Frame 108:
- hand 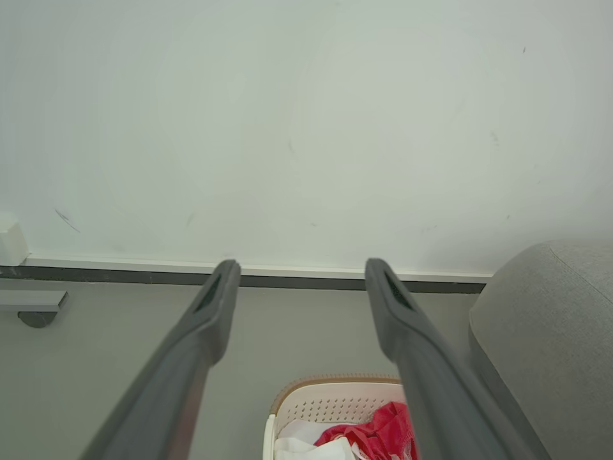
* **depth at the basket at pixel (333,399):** 47.7 cm
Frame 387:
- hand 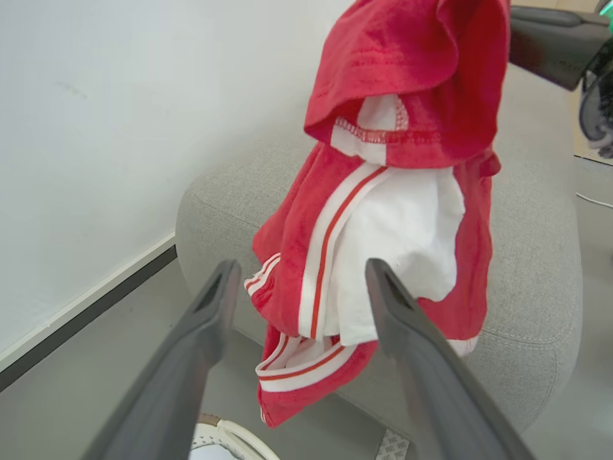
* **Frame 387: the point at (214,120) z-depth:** 74.0 cm
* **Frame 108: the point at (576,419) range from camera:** 41.6 cm
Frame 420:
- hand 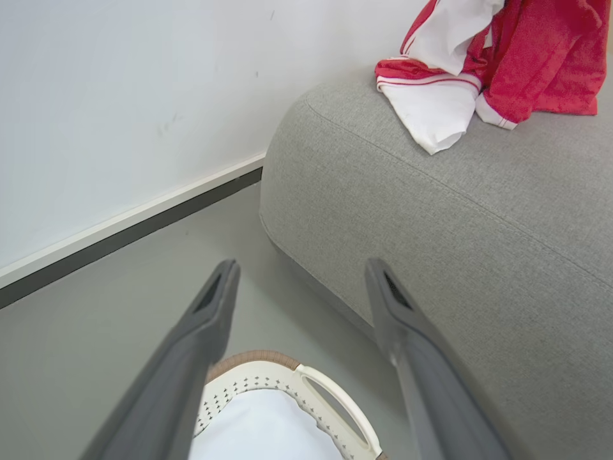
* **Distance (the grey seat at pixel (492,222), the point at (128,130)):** 51.1 cm
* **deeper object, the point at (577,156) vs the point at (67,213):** the point at (67,213)
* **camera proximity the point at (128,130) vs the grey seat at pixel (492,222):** the grey seat at pixel (492,222)
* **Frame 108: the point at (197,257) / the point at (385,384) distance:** 50.5 cm
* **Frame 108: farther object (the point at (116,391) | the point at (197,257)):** the point at (197,257)
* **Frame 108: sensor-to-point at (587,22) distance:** 57.3 cm
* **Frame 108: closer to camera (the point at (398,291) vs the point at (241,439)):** the point at (398,291)
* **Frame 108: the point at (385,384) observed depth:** 47.4 cm
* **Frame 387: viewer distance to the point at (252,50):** 76.0 cm
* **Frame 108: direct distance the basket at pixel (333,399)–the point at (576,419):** 34.0 cm
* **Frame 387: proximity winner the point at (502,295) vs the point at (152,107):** the point at (502,295)
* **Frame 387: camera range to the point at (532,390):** 29.2 cm
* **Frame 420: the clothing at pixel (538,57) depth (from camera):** 31.9 cm
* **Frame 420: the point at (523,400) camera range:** 31.9 cm
